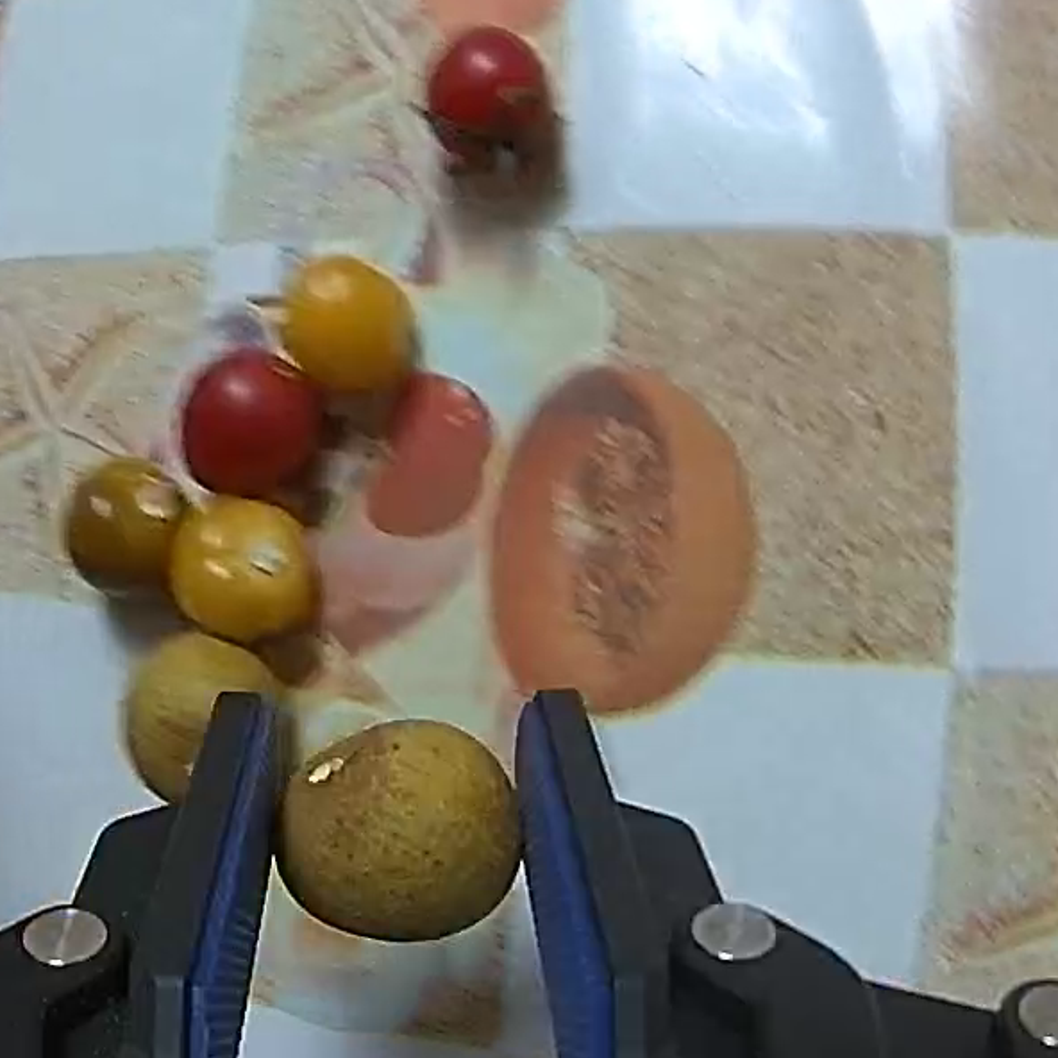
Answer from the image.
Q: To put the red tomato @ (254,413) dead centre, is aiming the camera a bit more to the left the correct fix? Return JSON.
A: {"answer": "yes"}
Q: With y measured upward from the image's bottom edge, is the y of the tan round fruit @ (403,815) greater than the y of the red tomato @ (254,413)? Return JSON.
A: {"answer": "no"}
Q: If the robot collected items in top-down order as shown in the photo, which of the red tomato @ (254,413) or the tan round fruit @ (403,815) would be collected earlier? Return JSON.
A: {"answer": "the red tomato"}
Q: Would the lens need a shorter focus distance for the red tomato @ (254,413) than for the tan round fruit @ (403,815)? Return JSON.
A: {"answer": "no"}
